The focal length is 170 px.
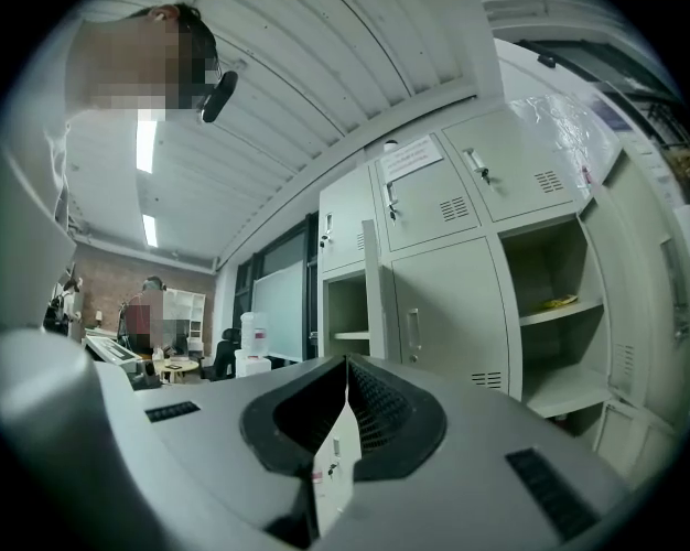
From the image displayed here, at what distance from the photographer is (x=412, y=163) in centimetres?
49.7

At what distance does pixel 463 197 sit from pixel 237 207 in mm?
2824

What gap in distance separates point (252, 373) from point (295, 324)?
753 mm

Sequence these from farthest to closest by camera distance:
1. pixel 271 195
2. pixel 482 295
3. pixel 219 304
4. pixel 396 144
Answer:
pixel 219 304, pixel 271 195, pixel 396 144, pixel 482 295

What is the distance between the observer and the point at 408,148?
52.0 cm

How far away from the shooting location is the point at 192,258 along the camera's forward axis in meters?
3.335

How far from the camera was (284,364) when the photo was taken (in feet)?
6.889

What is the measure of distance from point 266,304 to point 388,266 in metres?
2.546

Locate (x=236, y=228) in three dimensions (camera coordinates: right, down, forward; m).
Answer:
(-2.017, -0.865, 2.721)

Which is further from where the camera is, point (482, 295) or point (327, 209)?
point (327, 209)

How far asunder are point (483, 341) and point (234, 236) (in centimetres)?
377.9

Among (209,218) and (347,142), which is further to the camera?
(209,218)

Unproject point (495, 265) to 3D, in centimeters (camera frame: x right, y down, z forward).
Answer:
(35.1, -2.3, 31.0)

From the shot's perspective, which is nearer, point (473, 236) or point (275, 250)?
point (473, 236)

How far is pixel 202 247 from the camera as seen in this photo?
3144 mm

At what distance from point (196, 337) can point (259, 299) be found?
2.376 meters

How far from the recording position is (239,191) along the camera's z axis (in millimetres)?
1908

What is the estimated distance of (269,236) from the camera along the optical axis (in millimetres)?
2645

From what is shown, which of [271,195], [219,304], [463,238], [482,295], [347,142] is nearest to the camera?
[482,295]

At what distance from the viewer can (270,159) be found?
1.542 meters

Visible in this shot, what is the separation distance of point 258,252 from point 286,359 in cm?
214.9

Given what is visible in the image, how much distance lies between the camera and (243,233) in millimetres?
2756

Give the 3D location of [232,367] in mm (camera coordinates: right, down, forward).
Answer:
(-1650, 1350, 1991)
